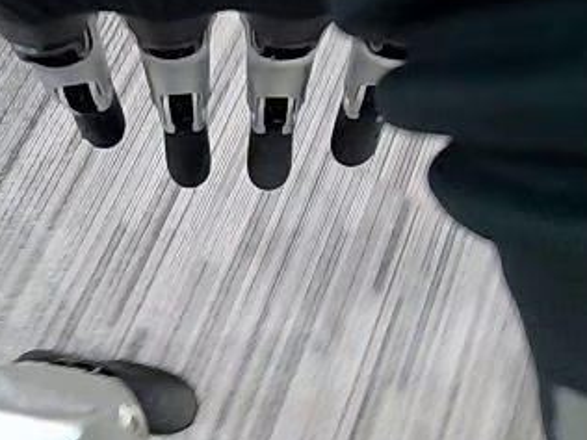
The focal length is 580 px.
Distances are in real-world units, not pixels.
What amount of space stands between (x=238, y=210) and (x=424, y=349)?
248 millimetres

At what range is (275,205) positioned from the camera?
24.24 inches

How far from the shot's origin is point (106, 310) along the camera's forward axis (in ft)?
1.809

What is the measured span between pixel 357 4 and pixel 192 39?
76 millimetres

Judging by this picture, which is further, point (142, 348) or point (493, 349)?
point (493, 349)

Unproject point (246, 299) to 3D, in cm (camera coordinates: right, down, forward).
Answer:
(-4.9, 8.3, 58.7)

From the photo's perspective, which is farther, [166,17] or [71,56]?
[71,56]

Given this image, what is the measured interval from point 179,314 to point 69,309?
10.7cm

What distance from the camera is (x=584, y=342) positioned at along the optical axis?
7.4 centimetres

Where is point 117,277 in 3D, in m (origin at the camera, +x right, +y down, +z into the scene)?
(-0.175, 0.058, 0.561)

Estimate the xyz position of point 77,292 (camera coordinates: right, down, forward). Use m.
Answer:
(-0.212, 0.072, 0.549)

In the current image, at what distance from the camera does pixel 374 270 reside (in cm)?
63.1

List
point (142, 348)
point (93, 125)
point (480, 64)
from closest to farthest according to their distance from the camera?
point (480, 64) < point (93, 125) < point (142, 348)

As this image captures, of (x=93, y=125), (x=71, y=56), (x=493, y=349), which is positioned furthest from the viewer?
(x=493, y=349)

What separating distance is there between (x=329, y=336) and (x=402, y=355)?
3.24 inches

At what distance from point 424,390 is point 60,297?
38.7cm

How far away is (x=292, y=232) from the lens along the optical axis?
0.614 meters

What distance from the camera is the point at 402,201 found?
0.656 metres

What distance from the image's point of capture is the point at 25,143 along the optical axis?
568mm

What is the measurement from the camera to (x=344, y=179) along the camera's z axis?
642mm

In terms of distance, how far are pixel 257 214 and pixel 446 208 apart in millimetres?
530

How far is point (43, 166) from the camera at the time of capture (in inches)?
22.35

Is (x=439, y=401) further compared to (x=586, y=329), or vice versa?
(x=439, y=401)
